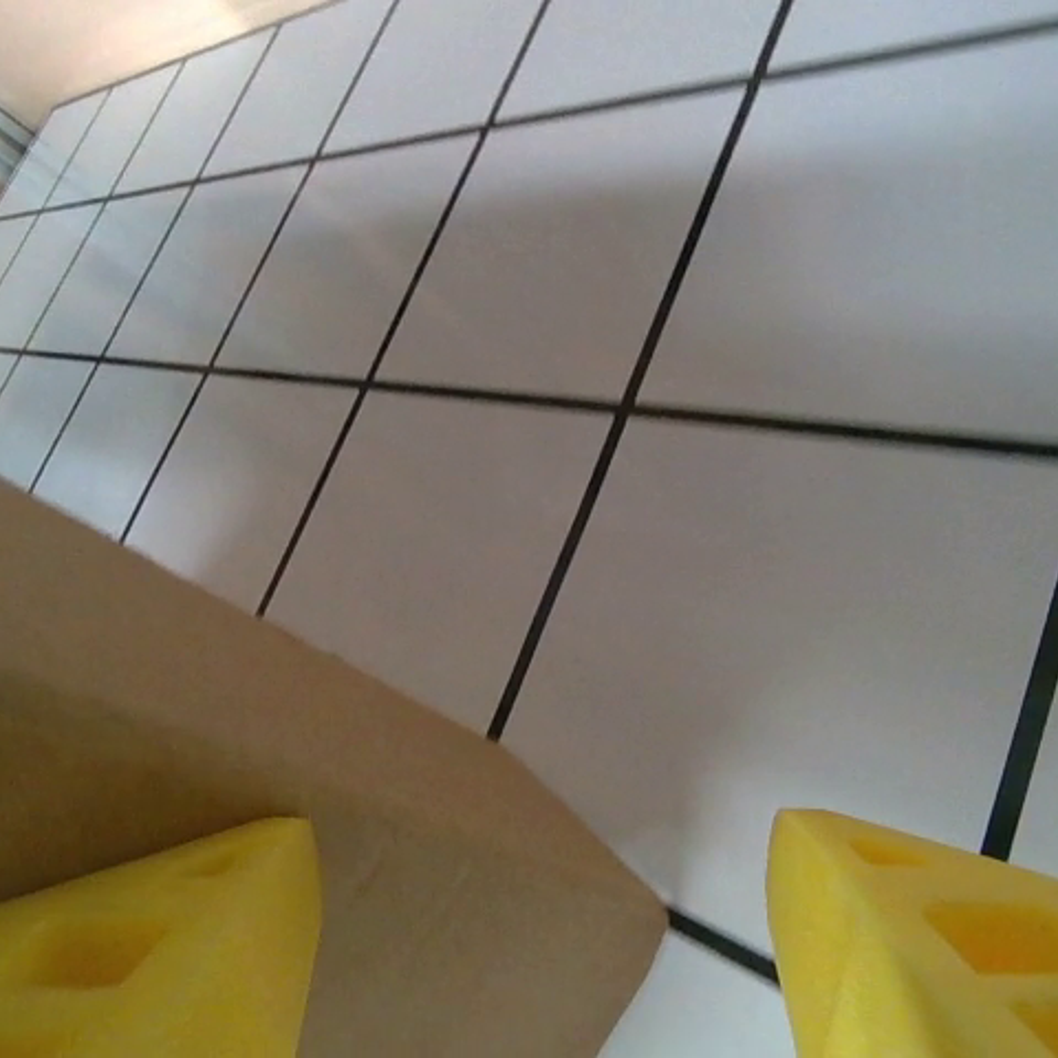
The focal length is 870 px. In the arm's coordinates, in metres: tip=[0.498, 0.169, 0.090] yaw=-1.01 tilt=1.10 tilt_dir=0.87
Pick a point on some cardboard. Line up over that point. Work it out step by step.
Cardboard: pixel (42, 715)
Going straight down, the gripper lands at: (772, 934)
Gap right in the image ~ -0.015 m
Gap up in the image ~ 0.005 m
Image right, in the arm's axes = (cos(yaw), sin(yaw)) = (cos(-1.01), sin(-1.01)) = (0.532, -0.847)
Image up, in the arm's axes = (-sin(yaw), cos(yaw)) = (0.847, 0.532)
Move = gap right * image right + gap up * image up = -0.015 * (0.532, -0.847) + 0.005 * (0.847, 0.532) = (-0.004, 0.015) m
New position = tip + move = (0.498, 0.169) + (-0.004, 0.015) = (0.494, 0.184) m
Distance to move = sqrt((-0.004)**2 + 0.015**2) = 0.016 m
Already lined up (within 0.02 m)? 0.016 < 0.02, so yes
